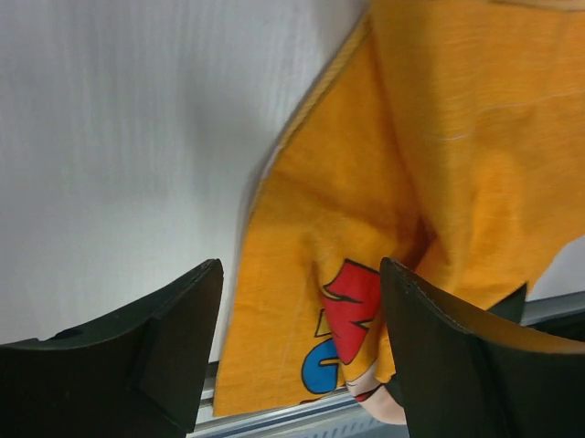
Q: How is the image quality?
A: The image is a bit soft and grainy, but the main shapes are clear.
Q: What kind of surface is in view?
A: It is a smooth, flat, pale grey surface.
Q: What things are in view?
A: Orange cloth with red and blue patches, black gripper fingers
Q: camera to the point at 156,99 distance pls
Answer in meters.
A: 0.145 metres.
